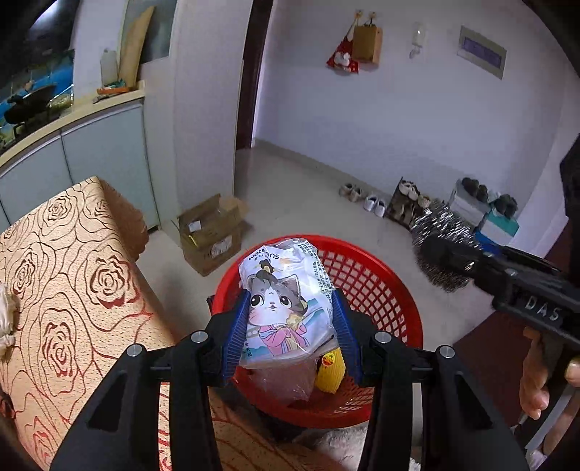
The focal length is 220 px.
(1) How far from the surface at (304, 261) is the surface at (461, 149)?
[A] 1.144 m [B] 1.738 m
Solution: B
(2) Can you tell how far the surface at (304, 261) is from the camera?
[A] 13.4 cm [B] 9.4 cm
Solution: A
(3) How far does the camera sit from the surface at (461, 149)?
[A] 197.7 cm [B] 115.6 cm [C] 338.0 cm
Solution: B
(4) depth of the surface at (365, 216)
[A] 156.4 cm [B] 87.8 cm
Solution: A
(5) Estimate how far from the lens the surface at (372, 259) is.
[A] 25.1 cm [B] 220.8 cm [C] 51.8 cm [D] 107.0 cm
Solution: A
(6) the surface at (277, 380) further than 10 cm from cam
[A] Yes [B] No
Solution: A
